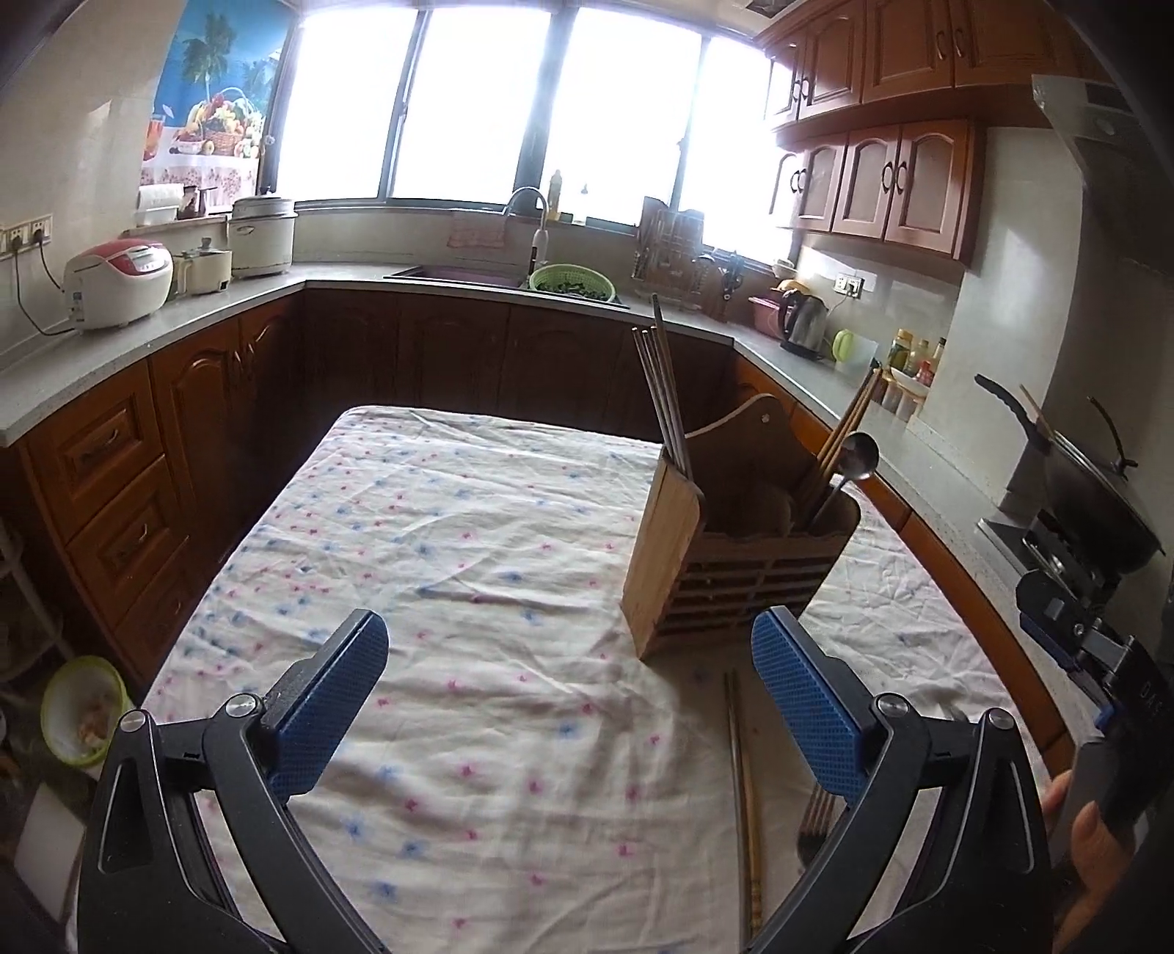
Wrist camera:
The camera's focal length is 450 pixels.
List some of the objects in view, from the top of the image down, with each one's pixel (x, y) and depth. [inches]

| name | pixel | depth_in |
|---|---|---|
| white rice cooker | [261, 228] | 43.8 |
| green basket | [553, 278] | 61.0 |
| electric kettle | [803, 318] | 53.3 |
| chopstick | [660, 337] | 10.0 |
| seasoning bottle | [901, 346] | 43.1 |
| seasoning bottle | [920, 351] | 40.5 |
| metal ladle | [858, 458] | 11.2 |
| wooden utensil holder | [712, 552] | 10.3 |
| metal fork | [820, 814] | 7.8 |

